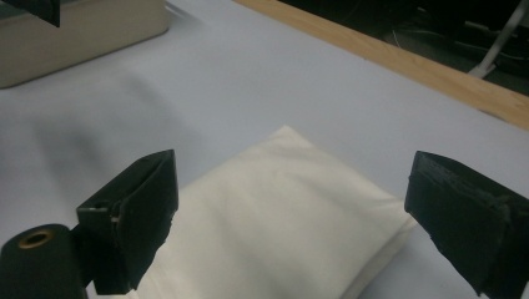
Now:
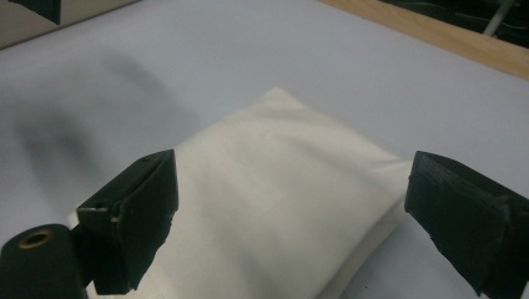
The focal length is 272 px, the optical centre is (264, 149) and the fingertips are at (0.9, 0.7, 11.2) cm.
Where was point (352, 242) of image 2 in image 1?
[357, 266]
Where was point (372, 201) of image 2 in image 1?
[370, 237]
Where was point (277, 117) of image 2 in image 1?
[287, 156]
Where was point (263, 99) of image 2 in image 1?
[273, 137]
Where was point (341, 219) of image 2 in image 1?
[343, 252]
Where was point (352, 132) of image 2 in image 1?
[354, 172]
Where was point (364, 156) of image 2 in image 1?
[364, 194]
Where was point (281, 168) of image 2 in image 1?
[291, 204]
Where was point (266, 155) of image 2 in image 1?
[277, 191]
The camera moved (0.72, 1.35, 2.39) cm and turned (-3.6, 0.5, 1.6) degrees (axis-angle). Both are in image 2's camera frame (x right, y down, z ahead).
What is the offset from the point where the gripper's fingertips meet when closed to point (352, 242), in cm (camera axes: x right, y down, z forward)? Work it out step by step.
Match in image 1: (357, 266)
Lens distortion: small
Corrected for the turn = (357, 266) rotated by (3.6, -0.5, -1.6) degrees = (355, 243)
Disparity in x = 355 - 352 = 3 px, too small to triangulate
Estimated depth ≈ 12.0 cm
Right of the camera = (x - centre x) × depth / focal length = (352 - 264) × 12.0 / 272 = 3.9 cm
Down from the camera = (y - centre y) × depth / focal length = (242 - 149) × 12.0 / 272 = 4.1 cm
From the fingertips = (right, down, depth) - fingertips = (3.9, 4.1, 12.0) - (0.9, 0.7, 11.2) = (3.0, 3.4, 0.8) cm
If I closed now, would that point be between the fingertips? no
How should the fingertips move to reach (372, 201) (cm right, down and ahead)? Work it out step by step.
Match in image 1: (370, 237)
Lens distortion: small, but the shift is too small to rely on once the turn is undone
Estimated depth ≈ 13.3 cm
Right of the camera = (x - centre x) × depth / focal length = (372 - 264) × 13.3 / 272 = 5.3 cm
Down from the camera = (y - centre y) × depth / focal length = (201 - 149) × 13.3 / 272 = 2.5 cm
From the fingertips = (right, down, depth) - fingertips = (5.3, 2.5, 13.3) - (0.9, 0.7, 11.2) = (4.4, 1.8, 2.1) cm
If I closed now, would that point be between the fingertips? no
